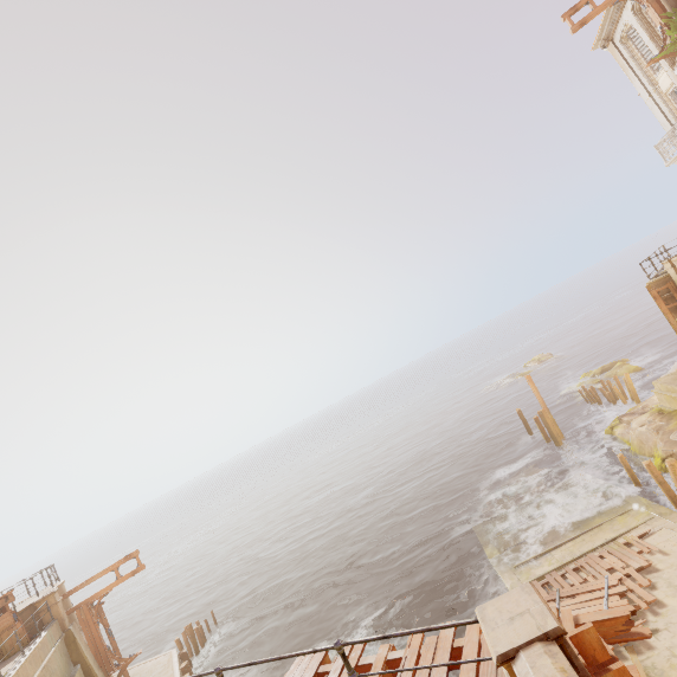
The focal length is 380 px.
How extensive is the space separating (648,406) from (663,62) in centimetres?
1808

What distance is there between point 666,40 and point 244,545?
59.0m

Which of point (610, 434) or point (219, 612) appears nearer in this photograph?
point (610, 434)

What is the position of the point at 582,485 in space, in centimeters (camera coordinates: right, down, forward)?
(1314, 789, 1991)

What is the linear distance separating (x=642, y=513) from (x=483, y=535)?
307 inches

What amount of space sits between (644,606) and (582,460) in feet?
52.0

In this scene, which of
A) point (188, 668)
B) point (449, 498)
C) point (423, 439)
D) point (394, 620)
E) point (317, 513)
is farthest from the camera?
point (423, 439)

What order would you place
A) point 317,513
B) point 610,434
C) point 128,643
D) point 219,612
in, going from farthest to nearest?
point 317,513 > point 128,643 > point 219,612 > point 610,434

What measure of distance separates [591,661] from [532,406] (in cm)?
4387

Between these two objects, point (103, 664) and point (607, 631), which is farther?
point (103, 664)

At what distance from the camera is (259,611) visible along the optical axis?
28.1m

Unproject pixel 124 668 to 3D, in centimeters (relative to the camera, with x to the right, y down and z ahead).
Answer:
(-1006, 1559, 1824)

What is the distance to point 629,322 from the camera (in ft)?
192

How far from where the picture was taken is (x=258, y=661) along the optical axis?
15.3 feet

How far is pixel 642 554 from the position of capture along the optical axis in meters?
12.9

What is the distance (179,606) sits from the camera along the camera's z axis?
39207 mm

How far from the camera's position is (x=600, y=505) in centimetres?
1731

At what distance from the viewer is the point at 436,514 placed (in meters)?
28.2

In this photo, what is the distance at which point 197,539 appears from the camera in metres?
73.5

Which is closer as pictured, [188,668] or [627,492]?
[627,492]

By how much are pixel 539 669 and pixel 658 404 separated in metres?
25.1

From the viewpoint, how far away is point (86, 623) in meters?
18.2

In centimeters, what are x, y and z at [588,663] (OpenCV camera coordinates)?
(216, 279, 320)
